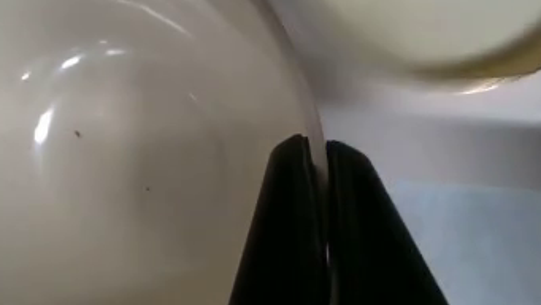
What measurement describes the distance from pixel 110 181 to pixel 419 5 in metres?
0.153

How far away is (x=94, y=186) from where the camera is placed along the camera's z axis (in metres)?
0.189

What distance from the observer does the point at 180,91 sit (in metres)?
0.179

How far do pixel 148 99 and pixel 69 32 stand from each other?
0.034m

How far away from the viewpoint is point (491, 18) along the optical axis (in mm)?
225

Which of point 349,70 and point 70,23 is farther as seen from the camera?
point 349,70

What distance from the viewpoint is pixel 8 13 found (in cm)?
16.7

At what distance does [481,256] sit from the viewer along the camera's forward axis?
1.919 feet

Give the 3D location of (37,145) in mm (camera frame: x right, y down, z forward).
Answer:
(-84, -3, 189)

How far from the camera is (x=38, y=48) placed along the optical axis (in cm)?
17.9

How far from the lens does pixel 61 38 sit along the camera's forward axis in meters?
0.178

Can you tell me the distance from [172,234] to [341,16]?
5.01 inches

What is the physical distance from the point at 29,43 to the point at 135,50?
0.035m

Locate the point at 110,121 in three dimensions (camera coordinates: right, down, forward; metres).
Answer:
(-0.057, -0.011, 0.187)

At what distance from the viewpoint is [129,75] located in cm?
18.3

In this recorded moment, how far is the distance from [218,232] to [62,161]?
0.063 meters

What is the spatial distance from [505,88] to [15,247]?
0.663ft

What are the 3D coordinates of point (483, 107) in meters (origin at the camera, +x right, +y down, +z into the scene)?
(0.091, -0.019, 0.220)

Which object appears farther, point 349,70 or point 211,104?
point 349,70

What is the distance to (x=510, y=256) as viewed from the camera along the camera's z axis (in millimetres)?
579
